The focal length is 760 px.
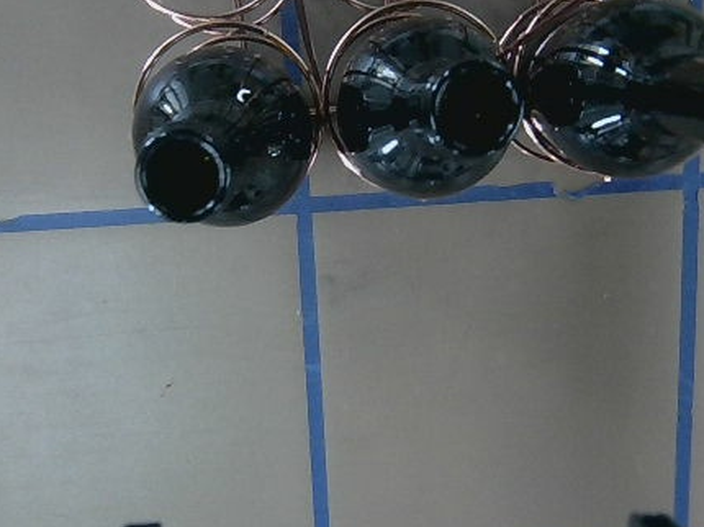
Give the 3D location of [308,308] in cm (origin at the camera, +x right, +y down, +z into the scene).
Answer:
(-2.7, 2.8, 47.3)

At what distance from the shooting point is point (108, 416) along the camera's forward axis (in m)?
0.483

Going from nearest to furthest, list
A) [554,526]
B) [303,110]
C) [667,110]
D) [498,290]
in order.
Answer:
[667,110] < [303,110] < [498,290] < [554,526]

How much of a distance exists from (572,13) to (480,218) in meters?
0.166

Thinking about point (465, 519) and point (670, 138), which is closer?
point (670, 138)

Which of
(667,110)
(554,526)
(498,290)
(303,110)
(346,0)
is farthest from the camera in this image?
(554,526)

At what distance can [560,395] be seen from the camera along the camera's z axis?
0.488 metres

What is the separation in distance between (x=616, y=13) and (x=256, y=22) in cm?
21.8

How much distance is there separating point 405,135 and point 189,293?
23.6cm

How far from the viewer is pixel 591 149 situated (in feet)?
0.983

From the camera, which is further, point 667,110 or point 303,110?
point 303,110

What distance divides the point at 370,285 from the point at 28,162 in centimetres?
22.0

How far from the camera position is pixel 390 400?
486 mm

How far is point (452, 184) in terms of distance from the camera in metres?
0.302

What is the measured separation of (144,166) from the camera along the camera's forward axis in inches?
8.00

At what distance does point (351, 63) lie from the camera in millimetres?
306

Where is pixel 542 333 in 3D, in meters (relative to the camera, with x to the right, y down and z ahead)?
(0.120, 0.044, 0.480)

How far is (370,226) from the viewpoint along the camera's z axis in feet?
1.521

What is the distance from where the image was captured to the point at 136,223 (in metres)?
0.459

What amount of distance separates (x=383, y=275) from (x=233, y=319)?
0.098 metres

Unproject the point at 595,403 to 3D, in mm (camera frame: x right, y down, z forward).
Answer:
(156, 90, 490)

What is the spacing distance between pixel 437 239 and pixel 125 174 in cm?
19.4
